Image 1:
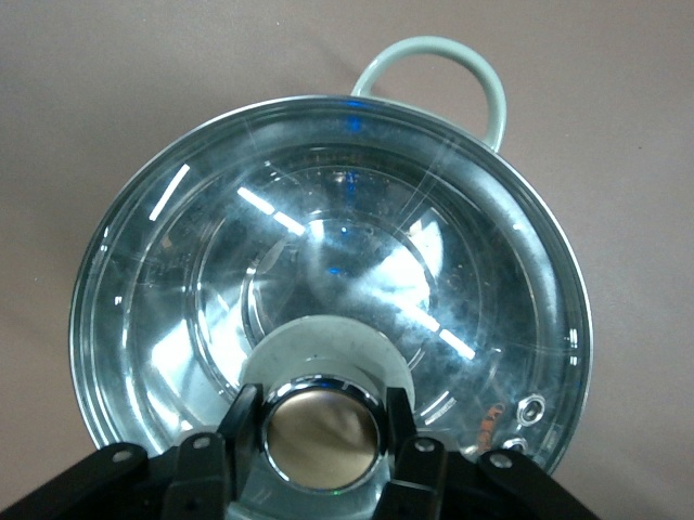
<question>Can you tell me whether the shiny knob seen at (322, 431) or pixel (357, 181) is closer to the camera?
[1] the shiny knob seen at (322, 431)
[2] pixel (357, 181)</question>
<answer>[1]</answer>
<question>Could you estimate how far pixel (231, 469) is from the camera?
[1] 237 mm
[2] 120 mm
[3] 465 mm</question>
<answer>[2]</answer>
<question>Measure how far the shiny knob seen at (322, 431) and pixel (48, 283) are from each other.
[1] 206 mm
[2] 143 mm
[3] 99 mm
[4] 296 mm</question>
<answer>[4]</answer>
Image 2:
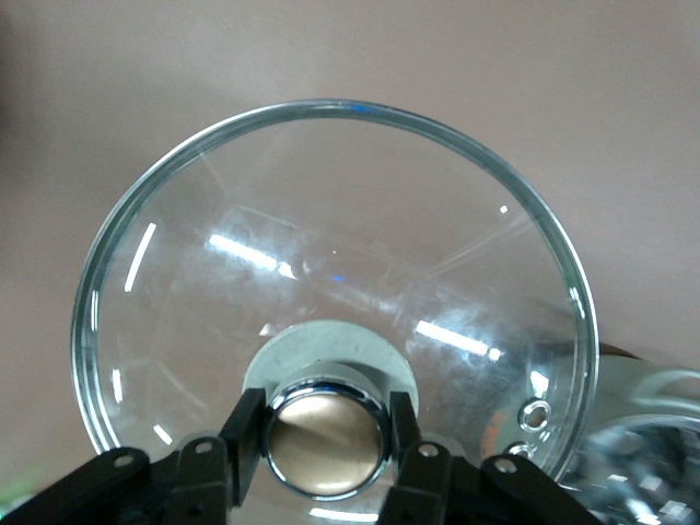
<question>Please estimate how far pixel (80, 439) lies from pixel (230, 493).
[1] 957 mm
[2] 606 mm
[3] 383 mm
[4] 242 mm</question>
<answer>[2]</answer>
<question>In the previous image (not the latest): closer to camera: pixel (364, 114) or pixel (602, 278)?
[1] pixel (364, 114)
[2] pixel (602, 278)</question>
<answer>[1]</answer>
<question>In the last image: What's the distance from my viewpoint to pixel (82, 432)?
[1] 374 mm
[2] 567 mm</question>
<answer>[2]</answer>
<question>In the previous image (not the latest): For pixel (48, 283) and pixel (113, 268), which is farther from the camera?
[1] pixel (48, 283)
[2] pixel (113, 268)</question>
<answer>[1]</answer>
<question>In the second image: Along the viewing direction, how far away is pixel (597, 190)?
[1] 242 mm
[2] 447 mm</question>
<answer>[2]</answer>
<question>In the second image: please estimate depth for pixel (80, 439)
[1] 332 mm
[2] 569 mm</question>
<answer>[2]</answer>
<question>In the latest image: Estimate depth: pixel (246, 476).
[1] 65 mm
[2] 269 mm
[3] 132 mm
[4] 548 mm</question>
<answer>[3]</answer>
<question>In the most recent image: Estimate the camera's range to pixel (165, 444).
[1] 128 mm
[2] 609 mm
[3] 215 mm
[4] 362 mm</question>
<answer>[3]</answer>
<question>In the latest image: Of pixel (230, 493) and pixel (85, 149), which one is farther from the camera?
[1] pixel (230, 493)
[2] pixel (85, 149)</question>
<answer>[2]</answer>
